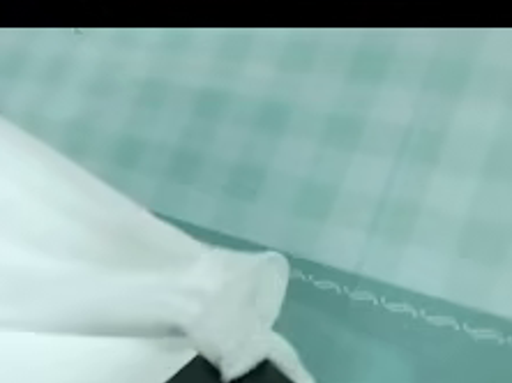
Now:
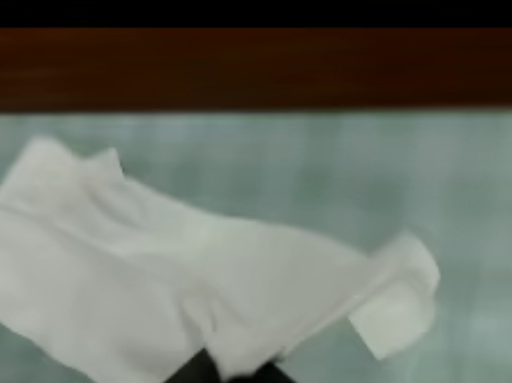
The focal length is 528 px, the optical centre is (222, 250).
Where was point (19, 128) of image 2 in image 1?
out of view
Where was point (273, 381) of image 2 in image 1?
on the gripper
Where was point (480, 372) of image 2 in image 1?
out of view
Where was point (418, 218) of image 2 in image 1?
out of view
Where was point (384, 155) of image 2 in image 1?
out of view
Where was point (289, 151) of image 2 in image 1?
out of view
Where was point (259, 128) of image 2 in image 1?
out of view
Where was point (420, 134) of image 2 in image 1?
out of view
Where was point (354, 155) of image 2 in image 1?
out of view
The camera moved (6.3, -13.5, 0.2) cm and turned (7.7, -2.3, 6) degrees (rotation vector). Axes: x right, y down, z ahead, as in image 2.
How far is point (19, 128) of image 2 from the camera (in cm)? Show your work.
In image 1: out of view, so can't triangulate
Depth by eye: about 70.7 cm
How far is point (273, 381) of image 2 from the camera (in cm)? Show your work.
In image 1: it moves with the camera, so can't triangulate
Depth by eye: about 15.1 cm
